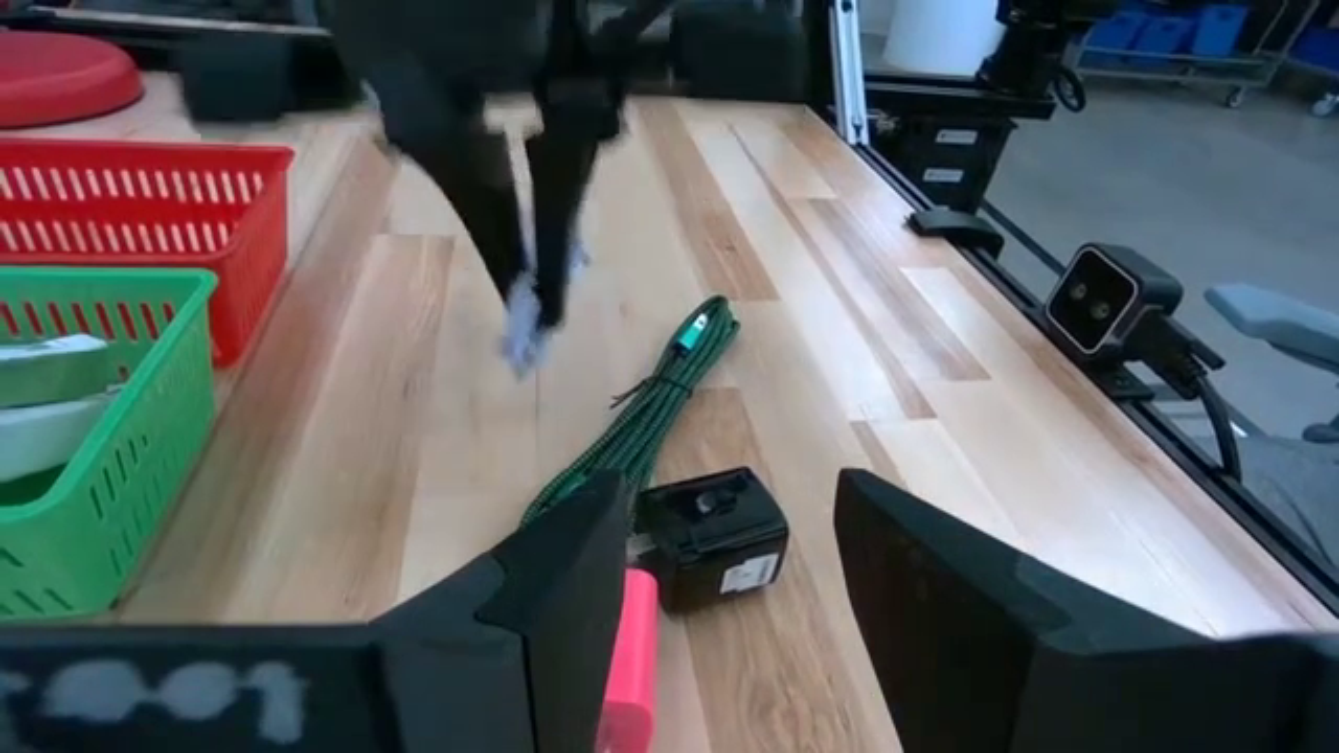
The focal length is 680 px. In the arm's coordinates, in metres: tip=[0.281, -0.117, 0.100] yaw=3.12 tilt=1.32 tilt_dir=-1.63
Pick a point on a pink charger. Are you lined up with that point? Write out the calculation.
Pink charger: at (630, 691)
Going straight down, the gripper lands: below the image
Gap right in the image: about -0.011 m
Gap up in the image: about 0.013 m
Image right, in the arm's axes = (cos(yaw), sin(yaw)) = (cos(3.12), sin(3.12)) = (-1.000, 0.022)
Image up, in the arm's axes = (-sin(yaw), cos(yaw)) = (-0.022, -1.000)
Move = gap right * image right + gap up * image up = -0.011 * (-1.000, 0.022) + 0.013 * (-0.022, -1.000) = (0.011, -0.013) m
Goal = tip + move = (0.281, -0.117) + (0.011, -0.013) = (0.292, -0.130) m
Distance to move = sqrt(0.011^2 + (-0.013)^2) = 0.017 m
Lined up (within 0.02 m)? 0.017 < 0.02, so yes
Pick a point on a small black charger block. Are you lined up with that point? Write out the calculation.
Small black charger block: at (714, 526)
Going straight down, the gripper lands: below the image
Gap right in the image: about 0.011 m
Gap up in the image: about 0.066 m
Image right, in the arm's axes = (cos(yaw), sin(yaw)) = (cos(3.12), sin(3.12)) = (-1.000, 0.022)
Image up, in the arm's axes = (-sin(yaw), cos(yaw)) = (-0.022, -1.000)
Move = gap right * image right + gap up * image up = 0.011 * (-1.000, 0.022) + 0.066 * (-0.022, -1.000) = (-0.012, -0.066) m
Goal = tip + move = (0.281, -0.117) + (-0.012, -0.066) = (0.269, -0.183) m
Distance to move = sqrt((-0.012)^2 + (-0.066)^2) = 0.067 m
Lined up (within 0.02 m)? 0.067 >= 0.02, so no
